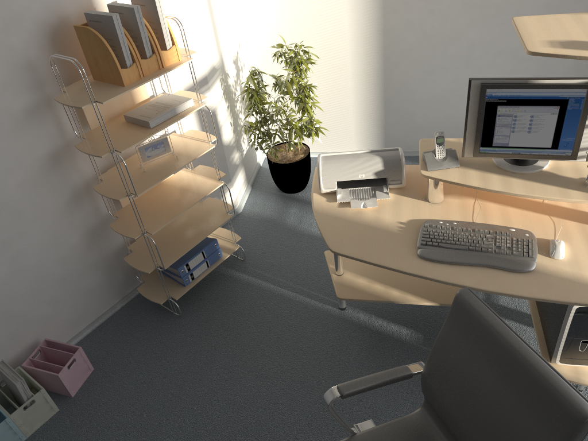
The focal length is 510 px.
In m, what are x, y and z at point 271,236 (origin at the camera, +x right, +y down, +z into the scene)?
(-0.15, 0.11, 3.55)

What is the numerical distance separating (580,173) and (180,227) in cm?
216

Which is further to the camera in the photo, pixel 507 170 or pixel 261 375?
pixel 261 375

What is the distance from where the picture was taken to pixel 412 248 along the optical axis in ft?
7.21

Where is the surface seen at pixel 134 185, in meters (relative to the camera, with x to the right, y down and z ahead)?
(-0.81, -0.18, 2.60)

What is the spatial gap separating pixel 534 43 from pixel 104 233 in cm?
237

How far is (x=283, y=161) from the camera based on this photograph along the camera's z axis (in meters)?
3.75

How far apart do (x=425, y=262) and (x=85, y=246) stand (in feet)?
6.15

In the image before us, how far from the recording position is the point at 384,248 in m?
2.22

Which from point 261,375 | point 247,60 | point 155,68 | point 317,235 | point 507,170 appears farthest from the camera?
point 247,60

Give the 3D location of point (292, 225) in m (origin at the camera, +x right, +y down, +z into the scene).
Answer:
(-0.01, 0.04, 3.62)

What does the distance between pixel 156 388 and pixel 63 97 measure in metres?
1.52

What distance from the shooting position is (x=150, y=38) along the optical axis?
239 cm

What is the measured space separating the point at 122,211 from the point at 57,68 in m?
0.82

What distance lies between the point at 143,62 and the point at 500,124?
5.38 feet

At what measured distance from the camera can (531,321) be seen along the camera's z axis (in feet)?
8.91

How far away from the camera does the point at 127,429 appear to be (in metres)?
2.50

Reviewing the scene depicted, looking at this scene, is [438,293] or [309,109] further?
[309,109]

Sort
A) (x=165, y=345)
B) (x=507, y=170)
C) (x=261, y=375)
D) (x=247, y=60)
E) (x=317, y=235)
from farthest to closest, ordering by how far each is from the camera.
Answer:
(x=247, y=60), (x=317, y=235), (x=165, y=345), (x=261, y=375), (x=507, y=170)

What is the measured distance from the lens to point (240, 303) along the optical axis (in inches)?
121

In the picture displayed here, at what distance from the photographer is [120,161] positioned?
2.88m

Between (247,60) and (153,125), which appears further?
(247,60)

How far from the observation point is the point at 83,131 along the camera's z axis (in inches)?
104
